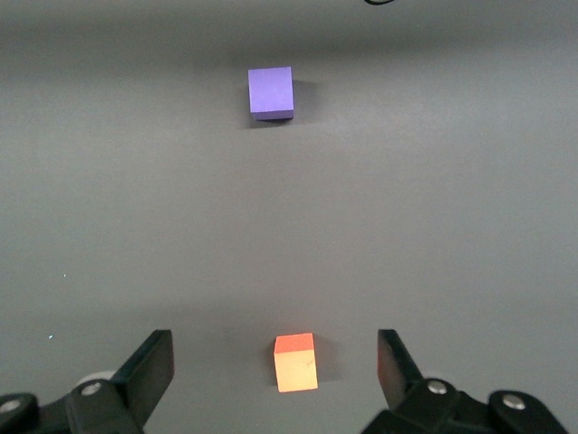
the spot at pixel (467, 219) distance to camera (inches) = 22.2
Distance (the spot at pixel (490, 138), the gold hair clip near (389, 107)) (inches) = No gold hair clip in view.
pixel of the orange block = (295, 363)
